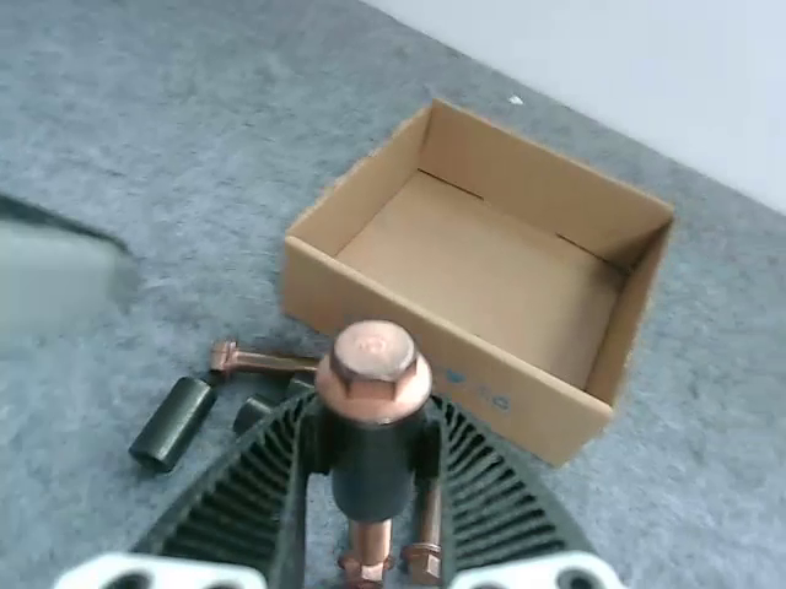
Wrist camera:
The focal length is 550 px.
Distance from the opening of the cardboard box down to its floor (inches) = 2
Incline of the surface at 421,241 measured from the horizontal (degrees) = 1
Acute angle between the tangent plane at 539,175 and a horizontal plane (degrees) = 90
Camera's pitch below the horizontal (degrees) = 49
